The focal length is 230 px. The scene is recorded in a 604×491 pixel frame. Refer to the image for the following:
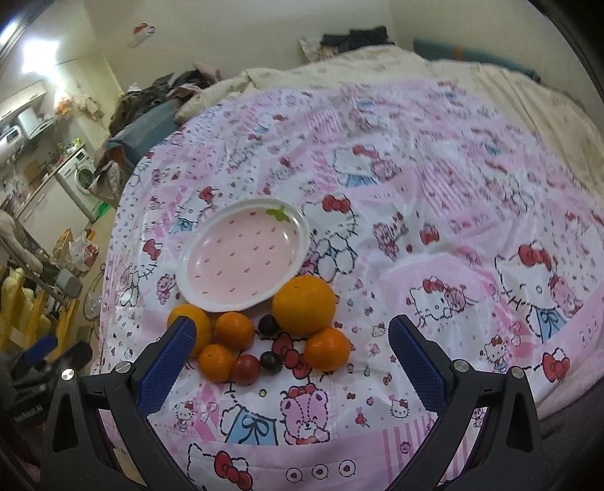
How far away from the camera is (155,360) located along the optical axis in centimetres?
6.9

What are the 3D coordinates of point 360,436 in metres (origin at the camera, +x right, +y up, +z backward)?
(0.055, -0.151, -0.141)

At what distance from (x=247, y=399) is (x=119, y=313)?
257 millimetres

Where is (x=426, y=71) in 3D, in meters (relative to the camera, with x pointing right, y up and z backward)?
(0.582, 0.786, -0.662)

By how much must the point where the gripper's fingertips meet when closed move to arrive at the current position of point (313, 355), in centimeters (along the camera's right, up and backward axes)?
(1.8, -5.8, -6.8)

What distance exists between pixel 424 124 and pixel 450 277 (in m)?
0.399

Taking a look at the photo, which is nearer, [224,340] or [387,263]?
[224,340]

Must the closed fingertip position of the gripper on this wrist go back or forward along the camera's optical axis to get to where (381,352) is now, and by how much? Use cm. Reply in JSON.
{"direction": "forward", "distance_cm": 5.8}

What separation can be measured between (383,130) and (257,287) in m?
0.406

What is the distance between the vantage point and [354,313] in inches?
9.14

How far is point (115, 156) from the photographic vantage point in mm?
447

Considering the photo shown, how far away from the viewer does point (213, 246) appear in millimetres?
359

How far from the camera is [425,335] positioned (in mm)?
186

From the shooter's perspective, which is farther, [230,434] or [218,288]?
[218,288]

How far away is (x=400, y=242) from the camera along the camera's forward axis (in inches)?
10.85

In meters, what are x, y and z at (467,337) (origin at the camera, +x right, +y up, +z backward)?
(0.171, -0.084, -0.170)

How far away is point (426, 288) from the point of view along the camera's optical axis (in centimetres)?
21.9

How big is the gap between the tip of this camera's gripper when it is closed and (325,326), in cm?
10.1

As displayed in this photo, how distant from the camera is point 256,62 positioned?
1147 millimetres

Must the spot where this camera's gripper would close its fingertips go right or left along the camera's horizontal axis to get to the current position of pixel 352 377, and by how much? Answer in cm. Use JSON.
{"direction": "right", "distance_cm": 5.4}

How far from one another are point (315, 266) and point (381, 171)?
201 millimetres

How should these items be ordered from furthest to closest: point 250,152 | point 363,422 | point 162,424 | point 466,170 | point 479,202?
point 250,152
point 466,170
point 479,202
point 162,424
point 363,422

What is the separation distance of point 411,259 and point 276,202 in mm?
214

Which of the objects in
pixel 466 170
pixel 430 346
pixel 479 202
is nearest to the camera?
pixel 430 346

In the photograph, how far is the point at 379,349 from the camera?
190mm

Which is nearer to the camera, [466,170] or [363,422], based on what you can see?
[363,422]

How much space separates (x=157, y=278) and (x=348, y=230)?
30.0cm
